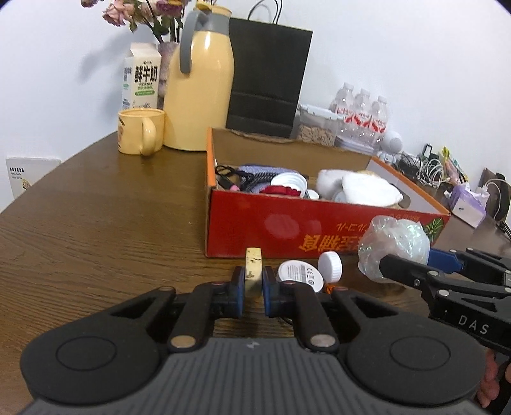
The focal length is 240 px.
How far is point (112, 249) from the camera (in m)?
0.195
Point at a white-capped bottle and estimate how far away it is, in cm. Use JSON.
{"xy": [330, 262], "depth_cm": 19.9}
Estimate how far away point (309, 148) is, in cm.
40.9
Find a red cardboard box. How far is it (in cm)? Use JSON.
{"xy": [271, 230], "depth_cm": 20.4}
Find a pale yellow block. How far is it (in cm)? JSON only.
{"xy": [253, 268], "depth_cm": 13.3}
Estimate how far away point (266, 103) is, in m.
0.546
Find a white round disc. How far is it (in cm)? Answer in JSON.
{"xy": [300, 275], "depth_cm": 19.2}
